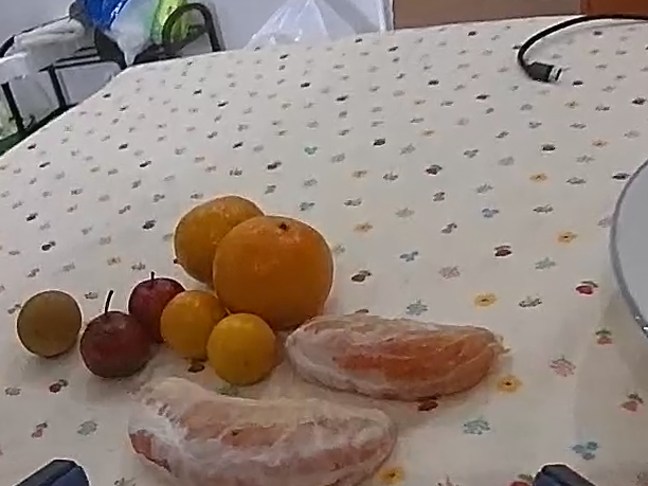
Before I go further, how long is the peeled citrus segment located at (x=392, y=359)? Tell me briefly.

About 68mm.

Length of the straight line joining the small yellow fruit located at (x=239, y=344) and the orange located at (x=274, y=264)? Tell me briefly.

They're about 32mm apart.

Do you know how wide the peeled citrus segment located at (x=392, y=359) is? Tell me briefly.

Something like 26mm.

